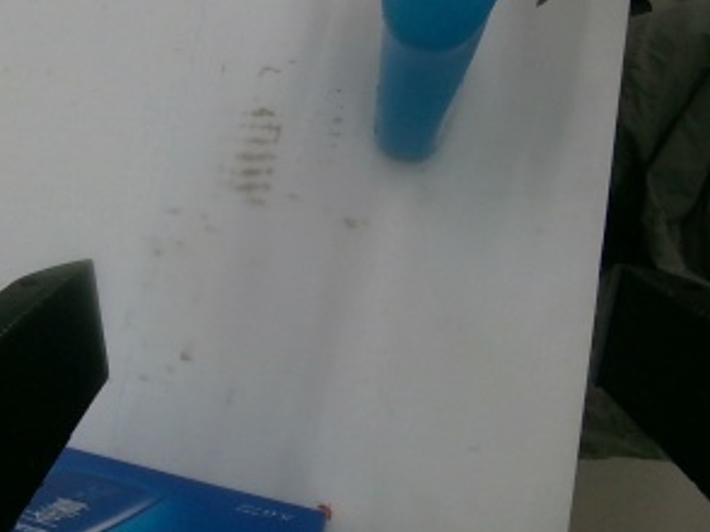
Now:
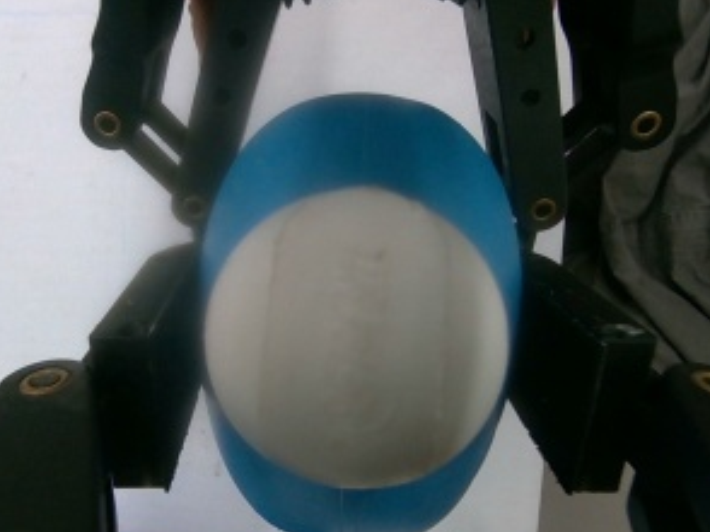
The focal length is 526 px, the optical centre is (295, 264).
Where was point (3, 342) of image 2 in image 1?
[37, 245]
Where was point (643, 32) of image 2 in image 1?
moved
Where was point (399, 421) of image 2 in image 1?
out of view
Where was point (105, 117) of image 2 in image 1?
moved
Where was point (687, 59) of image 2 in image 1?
out of view
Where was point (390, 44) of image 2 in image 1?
hidden
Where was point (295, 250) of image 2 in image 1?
out of view
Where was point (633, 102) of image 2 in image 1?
out of view
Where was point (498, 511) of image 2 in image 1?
[530, 471]
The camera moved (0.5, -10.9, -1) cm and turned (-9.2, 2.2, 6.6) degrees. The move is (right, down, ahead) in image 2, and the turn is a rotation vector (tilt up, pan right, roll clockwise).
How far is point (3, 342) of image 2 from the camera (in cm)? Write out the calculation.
Same point in image 1: (37, 245)
Lens distortion: small
With the camera's turn undone = (37, 245) rotated by (9.2, -2.2, -6.6) degrees = (2, 190)
Shift in y = 190 - 342 = -152 px
Pixels from centre = 190 - 264 = -74 px
Depth = (focal length * move down - pixels from centre * move ahead) / shift = (526 * (-10.9) - (-74) * (-1)) / (-152) = (-5733.4 - 74) / (-152) = -5807.4 / (-152) = 38.2 cm
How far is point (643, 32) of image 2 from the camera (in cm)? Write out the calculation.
Same point in image 1: it moved, so can't triangulate
Depth ≈ 8.4 cm
